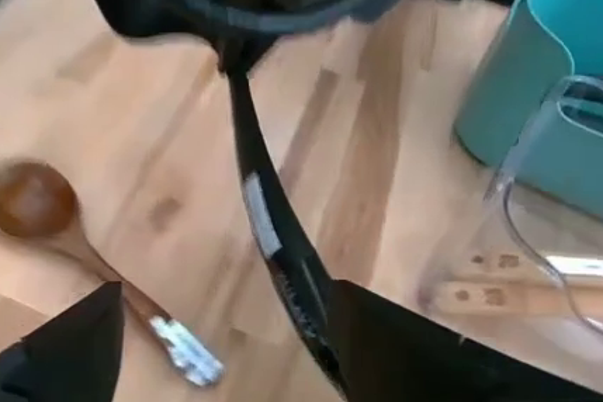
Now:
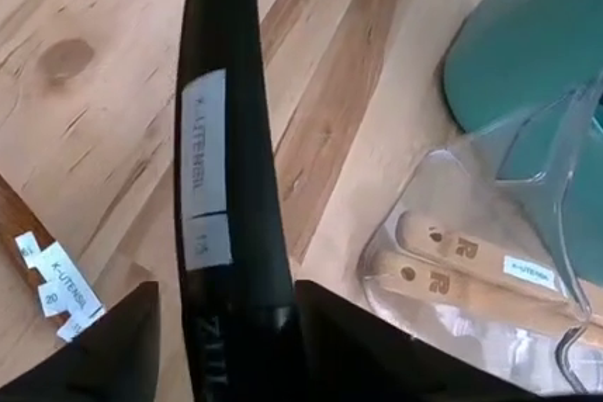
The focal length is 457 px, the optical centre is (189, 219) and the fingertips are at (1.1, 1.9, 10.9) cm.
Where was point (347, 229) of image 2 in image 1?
[400, 273]
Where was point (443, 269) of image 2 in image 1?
[496, 284]
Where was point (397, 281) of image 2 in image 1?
[453, 304]
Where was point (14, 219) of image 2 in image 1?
[149, 310]
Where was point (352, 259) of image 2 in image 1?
[410, 294]
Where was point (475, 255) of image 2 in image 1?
[518, 264]
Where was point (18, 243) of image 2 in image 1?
[153, 324]
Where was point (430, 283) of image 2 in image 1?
[486, 298]
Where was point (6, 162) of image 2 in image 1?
[140, 280]
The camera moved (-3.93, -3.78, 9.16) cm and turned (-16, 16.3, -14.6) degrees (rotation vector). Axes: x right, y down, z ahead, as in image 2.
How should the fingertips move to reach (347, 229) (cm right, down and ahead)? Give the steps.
Same point in image 1: (400, 273)
Lens distortion: small
Without the rotation = (400, 273) rotated by (16, -16.3, 14.6) degrees = (254, 177)
Parallax in x = 254 − 347 = -93 px
Pixels from centre = 254 − 189 = 65 px
Depth = (focal length × move right − pixels from centre × move ahead) / parallax = (457 × (-3.93) − 65 × 9.16) / (-93) = (-1796.01 − 595.4) / (-93) = -2391.41 / (-93) = 25.7 cm
Right of the camera = (x − centre x) × depth / focal length = (347 − 189) × 25.7 / 457 = 8.9 cm
Down from the camera = (y − centre y) × depth / focal length = (229 − 219) × 25.7 / 457 = 0.6 cm
From the fingertips = (right, down, depth) − fingertips = (8.9, 0.6, 25.7) − (1.1, 1.9, 10.9) = (7.8, -1.3, 14.8) cm
Would closing now pinch that exact spot? no
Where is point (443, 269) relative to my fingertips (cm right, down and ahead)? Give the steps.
Same point in image 1: (496, 284)
Lens distortion: small
Without the rotation = (496, 284) rotated by (16, -16.3, 14.6) degrees = (324, 206)
Parallax in x = 324 − 443 = -119 px
Pixels from centre = 324 − 189 = 135 px
Depth = (focal length × move right − pixels from centre × move ahead) / parallax = (457 × (-3.93) − 135 × 9.16) / (-119) = (-1796.01 − 1236.6) / (-119) = -3032.61 / (-119) = 25.5 cm
Right of the camera = (x − centre x) × depth / focal length = (443 − 189) × 25.5 / 457 = 14.2 cm
Down from the camera = (y − centre y) × depth / focal length = (269 − 219) × 25.5 / 457 = 2.8 cm
From the fingertips = (right, down, depth) − fingertips = (14.2, 2.8, 25.5) − (1.1, 1.9, 10.9) = (13.1, 0.9, 14.6) cm
Would closing now pinch that exact spot? no
